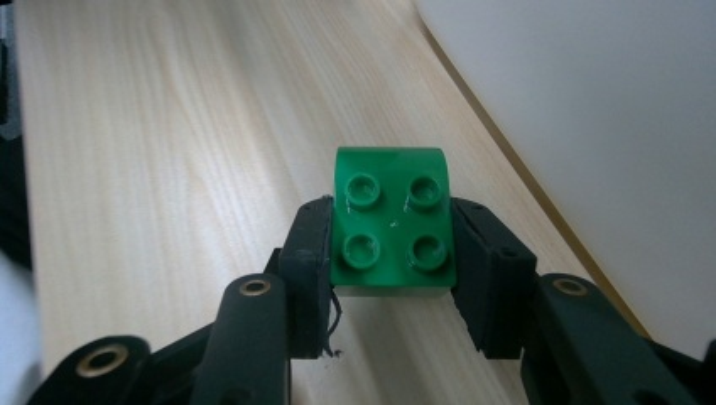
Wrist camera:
Prompt: What's nearer the camera in this picture, the green brick at x=392, y=225 or the surface at x=58, y=142?
Response: the green brick at x=392, y=225

Prompt: distance from the surface at x=80, y=186 to the green brick at x=392, y=225? (Unit: millimeters) A rough figure will do.
Response: 146 millimetres

Prompt: What is the distance between the camera and the surface at x=456, y=230? (Unit: millimeters) A rough figure will do.
Response: 87 millimetres

Prompt: Report the depth value at the surface at x=80, y=186. (Unit: millimeters) A rough figure will do.
Response: 157 millimetres

Prompt: What's the z-distance of the surface at x=257, y=157 from the camera? (Unit: millimeters) A rough figure will do.
Response: 158 millimetres

Prompt: Determine whether the surface at x=520, y=179 is located at a distance greater than 70 millimetres from the camera. Answer yes or no.
Response: yes

Prompt: What's the z-distance of the surface at x=144, y=112 from the camera? (Unit: millimeters) A rough figure will do.
Response: 172 millimetres

Prompt: How far from the camera would you say the surface at x=147, y=91 is? (Unit: millimeters) A rough figure will do.
Response: 177 millimetres

